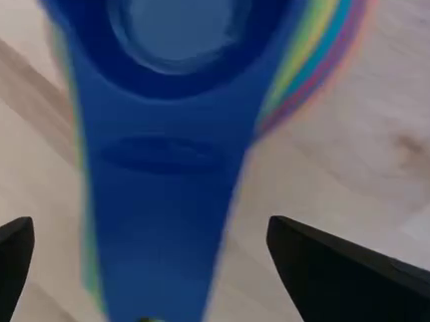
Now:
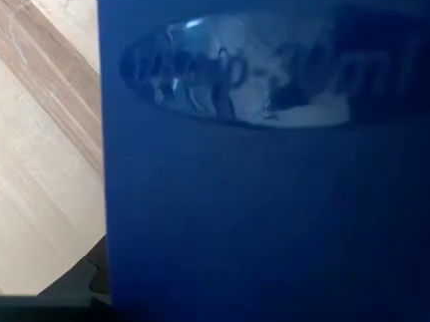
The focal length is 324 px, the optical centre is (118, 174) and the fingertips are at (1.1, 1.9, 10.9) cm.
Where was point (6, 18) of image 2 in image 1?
[13, 78]
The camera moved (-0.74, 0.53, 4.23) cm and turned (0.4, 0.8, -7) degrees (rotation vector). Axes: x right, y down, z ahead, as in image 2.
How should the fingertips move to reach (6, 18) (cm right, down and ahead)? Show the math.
In image 1: (13, 78)
Lens distortion: small
Without the rotation = (13, 78) rotated by (-0.4, -0.8, 7) degrees = (21, 68)
Disparity in y = 68 − 18 = 50 px
Pixels from centre = 68 − 174 = -106 px
Depth = (focal length × move down − pixels from centre × move ahead) / disparity = (324 × 0.53 − (-106) × 4.23) / 50 = (171.72 − (-448.38)) / 50 = 620.1 / 50 = 12.4 cm
Right of the camera = (x − centre x) × depth / focal length = (6 − 118) × 12.4 / 324 = -4.3 cm
Down from the camera = (y − centre y) × depth / focal length = (18 − 174) × 12.4 / 324 = -6.0 cm
Offset = (right, down, depth) − fingertips = (-4.3, -6.0, 12.4) − (1.1, 1.9, 10.9) = (-5.4, -7.9, 1.5) cm
Would closing now pinch that exact spot? no
